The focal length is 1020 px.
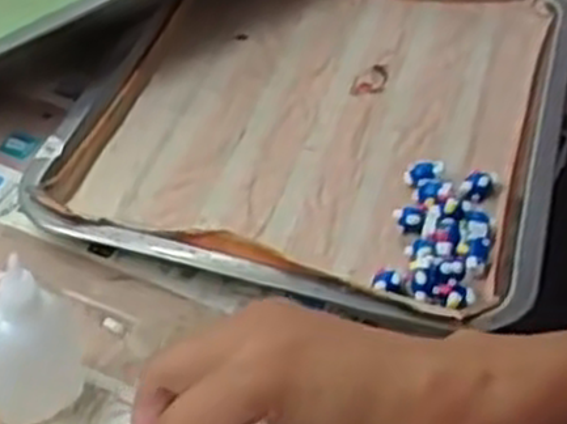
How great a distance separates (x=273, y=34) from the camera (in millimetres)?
647

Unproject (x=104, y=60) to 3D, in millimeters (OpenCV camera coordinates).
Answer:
(-108, -91, 610)

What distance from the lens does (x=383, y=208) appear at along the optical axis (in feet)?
1.772

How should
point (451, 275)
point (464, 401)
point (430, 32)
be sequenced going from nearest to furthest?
point (464, 401) → point (451, 275) → point (430, 32)

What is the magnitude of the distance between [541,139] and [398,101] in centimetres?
8.3

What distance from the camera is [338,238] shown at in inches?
20.56

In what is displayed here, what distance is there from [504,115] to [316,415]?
11.87 inches

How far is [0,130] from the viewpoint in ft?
1.883

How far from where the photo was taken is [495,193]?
545 millimetres

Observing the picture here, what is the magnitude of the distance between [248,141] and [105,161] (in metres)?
0.082

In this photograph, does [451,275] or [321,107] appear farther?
[321,107]

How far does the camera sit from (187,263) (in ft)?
1.608

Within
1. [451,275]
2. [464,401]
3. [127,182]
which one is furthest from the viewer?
[127,182]

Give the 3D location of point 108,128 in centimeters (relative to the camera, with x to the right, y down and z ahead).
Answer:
(-9.8, -4.6, 56.5)

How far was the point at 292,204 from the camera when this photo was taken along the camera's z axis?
1.776 ft

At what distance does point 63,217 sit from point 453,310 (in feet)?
0.630

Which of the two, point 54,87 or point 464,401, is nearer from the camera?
point 464,401

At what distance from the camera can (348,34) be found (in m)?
0.646

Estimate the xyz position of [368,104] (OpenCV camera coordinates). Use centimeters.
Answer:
(4.9, -6.3, 60.2)

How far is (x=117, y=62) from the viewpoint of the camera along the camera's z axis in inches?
24.10

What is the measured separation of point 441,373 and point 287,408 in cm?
5.6

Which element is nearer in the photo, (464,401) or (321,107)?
(464,401)

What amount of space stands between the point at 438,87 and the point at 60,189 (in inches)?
9.10
